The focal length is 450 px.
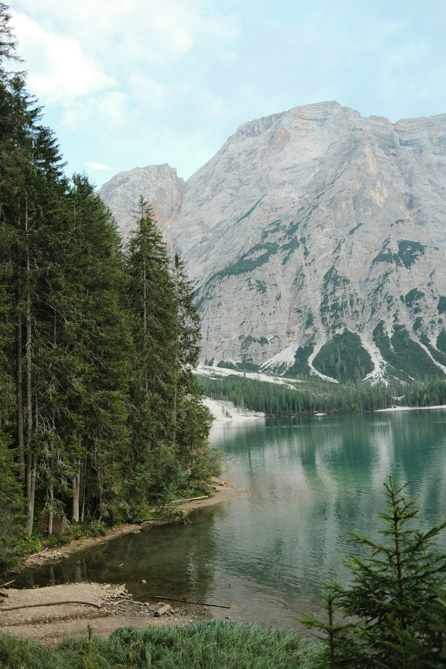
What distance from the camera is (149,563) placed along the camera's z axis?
993 inches

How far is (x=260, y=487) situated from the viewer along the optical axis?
5000cm

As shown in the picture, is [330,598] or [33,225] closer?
[330,598]

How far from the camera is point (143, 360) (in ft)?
118

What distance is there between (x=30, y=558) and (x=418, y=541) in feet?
74.7

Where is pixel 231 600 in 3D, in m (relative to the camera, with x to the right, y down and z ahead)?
(0.38, 12.13, 20.70)

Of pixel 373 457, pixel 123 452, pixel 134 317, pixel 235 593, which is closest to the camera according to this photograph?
pixel 235 593

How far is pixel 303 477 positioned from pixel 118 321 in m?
35.6

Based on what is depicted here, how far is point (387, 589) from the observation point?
807cm

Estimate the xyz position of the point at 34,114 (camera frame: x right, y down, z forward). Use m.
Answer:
(-10.72, -12.52, 25.80)

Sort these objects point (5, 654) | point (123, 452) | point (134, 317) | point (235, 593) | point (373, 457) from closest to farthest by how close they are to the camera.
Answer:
point (5, 654), point (235, 593), point (123, 452), point (134, 317), point (373, 457)

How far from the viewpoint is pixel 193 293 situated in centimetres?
4806

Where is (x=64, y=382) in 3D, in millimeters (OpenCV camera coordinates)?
(-9178, 2801, 26250)

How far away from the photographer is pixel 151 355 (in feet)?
123

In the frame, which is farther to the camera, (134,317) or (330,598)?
(134,317)

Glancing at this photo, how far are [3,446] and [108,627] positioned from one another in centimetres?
918

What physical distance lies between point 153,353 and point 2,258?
51.1 ft

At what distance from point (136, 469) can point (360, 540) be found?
2701 centimetres

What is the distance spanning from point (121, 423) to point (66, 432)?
181 inches

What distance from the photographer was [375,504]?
40562 millimetres

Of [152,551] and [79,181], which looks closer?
[152,551]

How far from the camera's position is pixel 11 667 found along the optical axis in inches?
436

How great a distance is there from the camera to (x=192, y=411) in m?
45.2
